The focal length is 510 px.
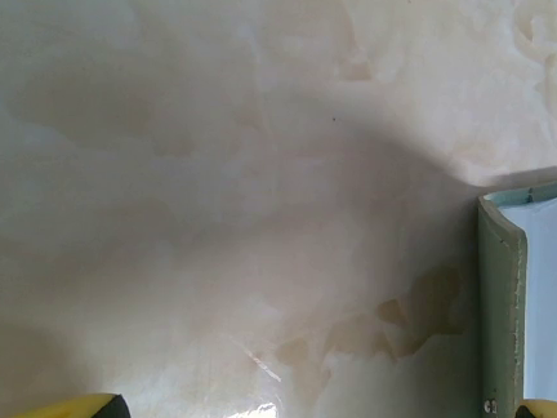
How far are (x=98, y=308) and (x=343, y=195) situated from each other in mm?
68

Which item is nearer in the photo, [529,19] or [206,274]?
[206,274]

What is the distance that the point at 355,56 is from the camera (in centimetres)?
13.7

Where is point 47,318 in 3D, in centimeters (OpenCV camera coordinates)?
(-4.4, 2.1, 9.8)

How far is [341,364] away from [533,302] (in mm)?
86

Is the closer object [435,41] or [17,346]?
[17,346]

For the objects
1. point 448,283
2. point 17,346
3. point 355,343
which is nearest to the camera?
point 17,346

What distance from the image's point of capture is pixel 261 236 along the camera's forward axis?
0.124m

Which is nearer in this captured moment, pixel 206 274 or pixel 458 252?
pixel 206 274

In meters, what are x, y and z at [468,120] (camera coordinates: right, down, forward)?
(0.064, -0.029, 0.167)

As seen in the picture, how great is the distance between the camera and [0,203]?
0.093 meters

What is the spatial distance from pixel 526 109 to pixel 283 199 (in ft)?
0.379

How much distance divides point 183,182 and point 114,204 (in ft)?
0.051

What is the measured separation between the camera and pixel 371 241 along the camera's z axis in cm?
14.5

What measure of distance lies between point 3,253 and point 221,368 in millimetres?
53

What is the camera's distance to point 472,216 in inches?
6.76

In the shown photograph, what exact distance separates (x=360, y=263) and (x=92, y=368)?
75 millimetres

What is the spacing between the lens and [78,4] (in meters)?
0.098

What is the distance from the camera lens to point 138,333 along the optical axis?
0.108m

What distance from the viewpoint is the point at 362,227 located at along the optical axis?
0.143 meters

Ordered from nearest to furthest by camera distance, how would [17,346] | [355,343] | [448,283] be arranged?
[17,346] → [355,343] → [448,283]

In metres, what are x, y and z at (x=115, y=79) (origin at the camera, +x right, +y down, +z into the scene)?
(-0.032, -0.025, 0.102)

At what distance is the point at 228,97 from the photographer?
0.116 meters
